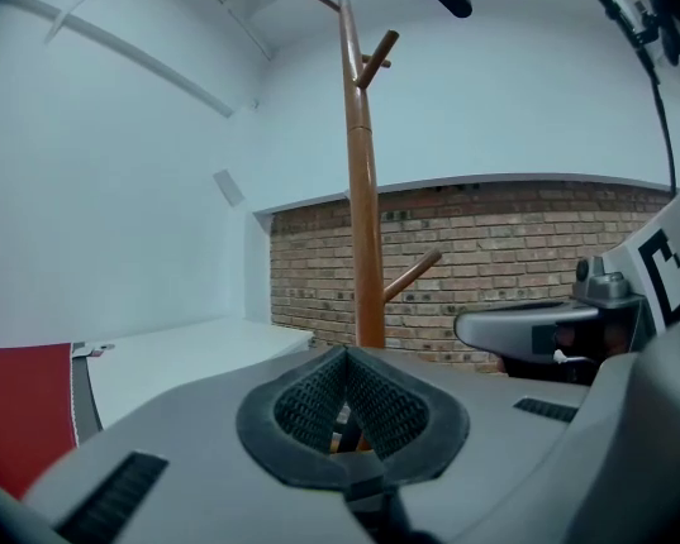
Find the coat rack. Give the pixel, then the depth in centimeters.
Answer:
(362,225), 20.4 centimeters

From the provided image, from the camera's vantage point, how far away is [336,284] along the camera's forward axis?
3.434 ft

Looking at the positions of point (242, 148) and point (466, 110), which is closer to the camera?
point (466, 110)

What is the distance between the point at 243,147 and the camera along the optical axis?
1.10m

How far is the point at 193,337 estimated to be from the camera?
2.307ft

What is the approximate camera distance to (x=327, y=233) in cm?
106.3

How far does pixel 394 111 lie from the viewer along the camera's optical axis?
2.408 feet

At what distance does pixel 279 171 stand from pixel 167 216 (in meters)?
0.66

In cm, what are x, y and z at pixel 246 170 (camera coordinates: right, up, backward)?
(-65.8, 70.1, -115.1)

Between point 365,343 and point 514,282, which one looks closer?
point 365,343

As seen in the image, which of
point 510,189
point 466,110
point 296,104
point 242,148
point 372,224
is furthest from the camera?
point 242,148

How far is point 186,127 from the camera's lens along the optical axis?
73.1 centimetres

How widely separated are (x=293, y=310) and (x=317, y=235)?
18.82 inches

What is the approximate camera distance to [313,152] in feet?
3.01

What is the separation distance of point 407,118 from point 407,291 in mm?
844

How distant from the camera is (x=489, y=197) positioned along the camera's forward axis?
728mm

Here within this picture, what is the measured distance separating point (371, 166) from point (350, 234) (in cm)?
81.2

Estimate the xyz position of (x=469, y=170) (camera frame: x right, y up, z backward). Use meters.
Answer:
(0.538, 0.415, -0.638)
